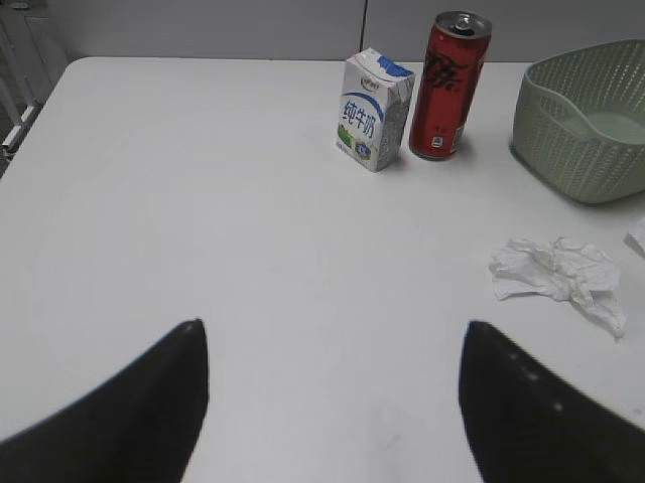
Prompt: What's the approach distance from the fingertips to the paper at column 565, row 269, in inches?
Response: 11.1 inches

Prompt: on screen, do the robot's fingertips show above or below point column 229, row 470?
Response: Above

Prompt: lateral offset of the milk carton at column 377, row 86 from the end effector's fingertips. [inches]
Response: Right by 1.8 inches

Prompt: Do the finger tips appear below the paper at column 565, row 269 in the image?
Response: Yep

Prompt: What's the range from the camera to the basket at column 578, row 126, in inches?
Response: 17.6 inches

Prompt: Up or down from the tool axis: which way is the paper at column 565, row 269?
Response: Down

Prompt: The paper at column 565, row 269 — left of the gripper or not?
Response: Nope

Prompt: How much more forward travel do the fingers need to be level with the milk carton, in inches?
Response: 14.3 inches

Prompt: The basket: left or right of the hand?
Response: Right

